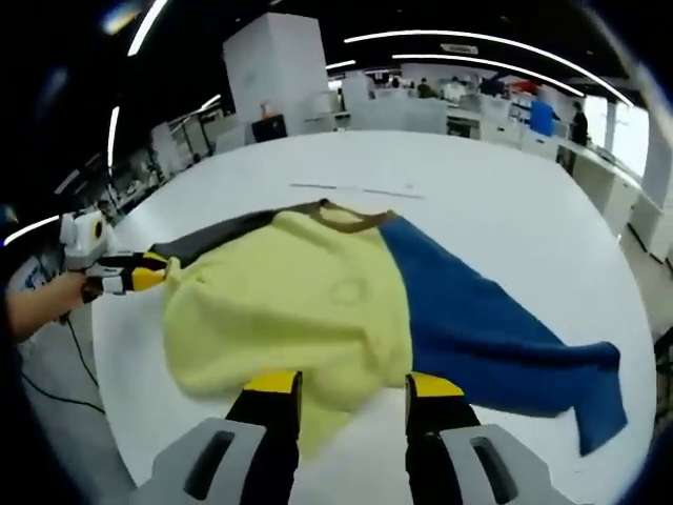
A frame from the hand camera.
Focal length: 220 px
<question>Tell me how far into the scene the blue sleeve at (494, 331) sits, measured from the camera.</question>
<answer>153 mm</answer>
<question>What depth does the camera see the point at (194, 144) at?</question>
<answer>3844 mm</answer>
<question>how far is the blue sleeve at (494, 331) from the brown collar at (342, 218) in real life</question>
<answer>234 mm</answer>
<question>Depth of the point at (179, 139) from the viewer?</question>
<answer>3487 mm</answer>
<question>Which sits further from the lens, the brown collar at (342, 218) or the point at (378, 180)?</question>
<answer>The point at (378, 180)</answer>
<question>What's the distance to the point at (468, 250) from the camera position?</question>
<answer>234 mm</answer>
